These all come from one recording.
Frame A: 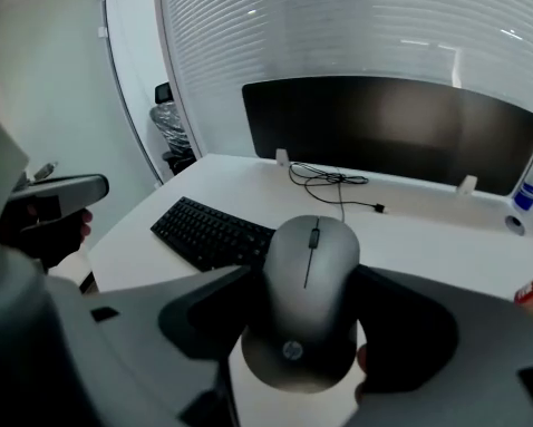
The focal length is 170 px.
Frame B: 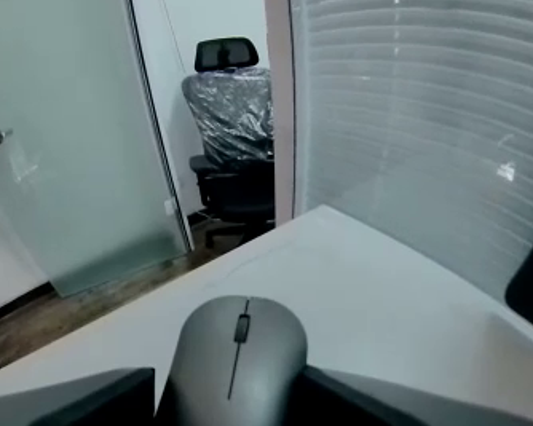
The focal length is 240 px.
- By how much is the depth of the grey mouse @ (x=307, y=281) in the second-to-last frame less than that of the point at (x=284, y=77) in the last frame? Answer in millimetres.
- 322 millimetres
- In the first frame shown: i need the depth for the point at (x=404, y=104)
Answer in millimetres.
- about 226 millimetres
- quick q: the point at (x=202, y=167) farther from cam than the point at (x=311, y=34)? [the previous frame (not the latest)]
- yes
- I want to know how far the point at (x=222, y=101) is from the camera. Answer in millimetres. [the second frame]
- about 1267 millimetres
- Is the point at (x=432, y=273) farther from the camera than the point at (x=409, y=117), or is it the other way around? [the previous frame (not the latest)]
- the point at (x=409, y=117)
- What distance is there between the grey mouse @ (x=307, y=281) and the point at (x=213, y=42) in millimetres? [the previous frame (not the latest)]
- about 693 millimetres
